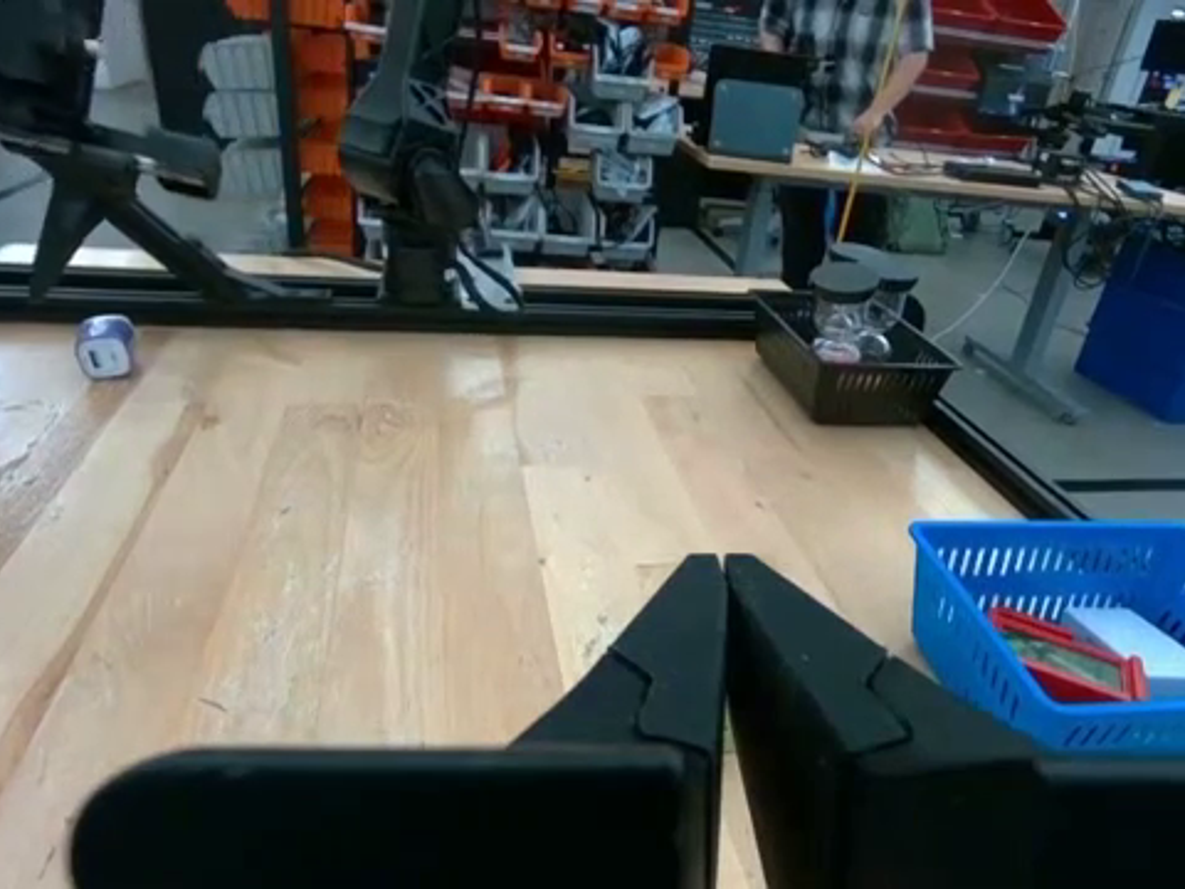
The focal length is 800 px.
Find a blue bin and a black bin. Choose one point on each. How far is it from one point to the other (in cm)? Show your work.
Blue bin: pixel (1028, 566), depth: about 37.2 cm
Black bin: pixel (848, 393), depth: about 56.1 cm
Difference across the image: about 10.0 cm
Depth difference = 56.1 - 37.2 = 18.9 cm
Total distance = sqrt(difference across the image^2 + depth difference^2) = sqrt(10.0^2 + 18.9^2) = 21.4 cm
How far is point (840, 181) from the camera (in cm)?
216.9
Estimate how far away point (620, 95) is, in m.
2.093
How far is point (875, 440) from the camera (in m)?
0.558
